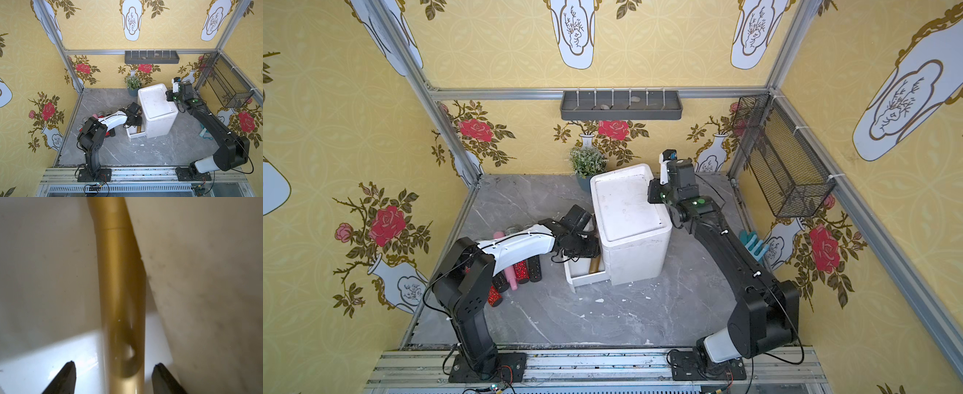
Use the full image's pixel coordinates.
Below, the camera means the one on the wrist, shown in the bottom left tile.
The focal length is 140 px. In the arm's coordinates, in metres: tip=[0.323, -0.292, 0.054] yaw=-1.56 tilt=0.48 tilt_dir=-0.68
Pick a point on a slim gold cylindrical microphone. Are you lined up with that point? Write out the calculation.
Slim gold cylindrical microphone: pixel (120, 298)
Spot straight below the gripper: (110, 367)
Offset right in the picture ≈ 0.003 m
Offset up in the picture ≈ 0.046 m
Picture right, in the arm's axes = (cos(yaw), sin(yaw)) = (cos(-1.56), sin(-1.56)) = (0.011, -1.000)
Picture up, in the arm's axes = (-sin(yaw), cos(yaw)) = (1.000, 0.011)
Move = offset right × picture right + offset up × picture up = 0.003 × (0.011, -1.000) + 0.046 × (1.000, 0.011) = (0.046, -0.002) m
Target = tip + move = (0.323, -0.292) + (0.046, -0.002) = (0.369, -0.294) m
Distance to move = √(0.046² + (-0.002)²) = 0.046 m
Lined up (within 0.02 m)? 0.046 ≥ 0.02, so no
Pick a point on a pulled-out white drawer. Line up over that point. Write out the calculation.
Pulled-out white drawer: pixel (5, 264)
Spot straight below the gripper: (110, 367)
Offset right in the picture ≈ -0.071 m
Offset up in the picture ≈ 0.068 m
Picture right, in the arm's axes = (cos(yaw), sin(yaw)) = (cos(-1.56), sin(-1.56)) = (0.011, -1.000)
Picture up, in the arm's axes = (-sin(yaw), cos(yaw)) = (1.000, 0.011)
Move = offset right × picture right + offset up × picture up = -0.071 × (0.011, -1.000) + 0.068 × (1.000, 0.011) = (0.067, 0.072) m
Target = tip + move = (0.323, -0.292) + (0.067, 0.072) = (0.390, -0.220) m
Distance to move = √(0.067² + 0.072²) = 0.098 m
Lined up before the move (within 0.02 m)? 0.098 ≥ 0.02, so no
